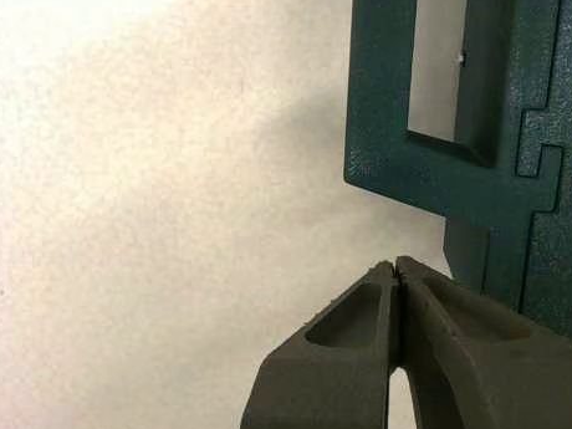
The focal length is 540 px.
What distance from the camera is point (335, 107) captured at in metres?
0.21

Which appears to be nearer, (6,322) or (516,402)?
(516,402)

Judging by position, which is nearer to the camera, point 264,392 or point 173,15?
point 264,392

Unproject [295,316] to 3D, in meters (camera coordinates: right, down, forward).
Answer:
(0.005, 0.044, 0.239)

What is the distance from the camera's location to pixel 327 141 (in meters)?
0.22

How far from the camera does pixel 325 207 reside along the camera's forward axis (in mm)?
224

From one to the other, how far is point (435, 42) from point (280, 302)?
12.6 centimetres

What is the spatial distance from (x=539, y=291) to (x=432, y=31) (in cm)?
11.2

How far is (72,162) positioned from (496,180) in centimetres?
17.7

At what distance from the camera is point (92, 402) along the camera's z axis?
0.27 metres

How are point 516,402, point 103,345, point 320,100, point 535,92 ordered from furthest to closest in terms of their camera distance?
point 103,345 > point 320,100 > point 535,92 > point 516,402

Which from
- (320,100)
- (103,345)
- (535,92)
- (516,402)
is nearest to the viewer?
(516,402)

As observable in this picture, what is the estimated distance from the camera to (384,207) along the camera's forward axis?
0.22m

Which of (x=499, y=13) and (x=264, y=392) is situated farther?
(x=499, y=13)

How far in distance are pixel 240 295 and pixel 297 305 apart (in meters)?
0.03

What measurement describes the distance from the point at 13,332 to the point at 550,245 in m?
0.23

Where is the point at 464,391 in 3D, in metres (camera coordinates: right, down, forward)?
(0.027, 0.026, 0.079)

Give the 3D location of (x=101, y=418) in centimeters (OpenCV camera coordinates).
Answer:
(-8.4, 9.5, 26.8)

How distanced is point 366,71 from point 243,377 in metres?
0.17

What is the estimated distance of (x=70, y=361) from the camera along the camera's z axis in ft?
0.86

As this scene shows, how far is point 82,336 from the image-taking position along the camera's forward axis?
0.26 metres

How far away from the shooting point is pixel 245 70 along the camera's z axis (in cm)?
21.4

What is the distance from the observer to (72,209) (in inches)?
9.51
